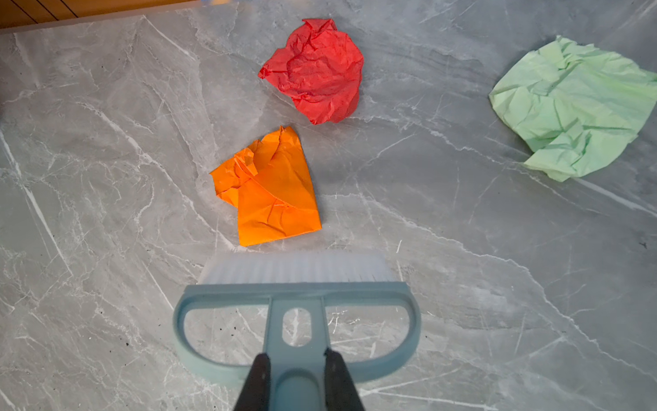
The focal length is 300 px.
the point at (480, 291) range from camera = 258 millimetres.
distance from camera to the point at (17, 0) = 378 millimetres.
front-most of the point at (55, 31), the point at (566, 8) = The point at (566, 8).
